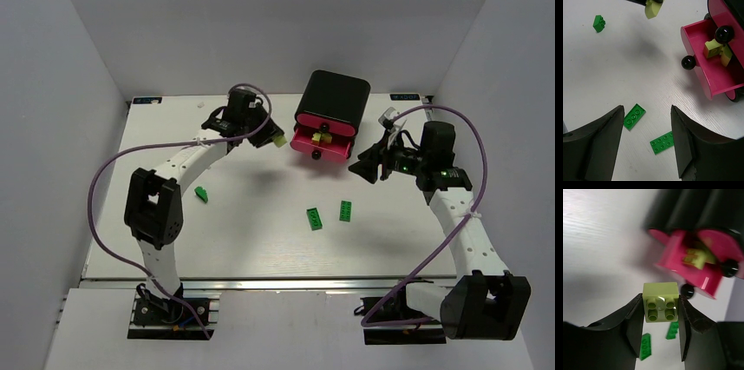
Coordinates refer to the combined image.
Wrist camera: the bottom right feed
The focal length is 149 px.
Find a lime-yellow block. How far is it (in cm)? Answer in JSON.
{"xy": [661, 306], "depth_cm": 13.8}
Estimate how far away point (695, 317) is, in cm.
8.7
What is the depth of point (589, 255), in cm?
23.7
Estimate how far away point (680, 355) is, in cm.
49.8
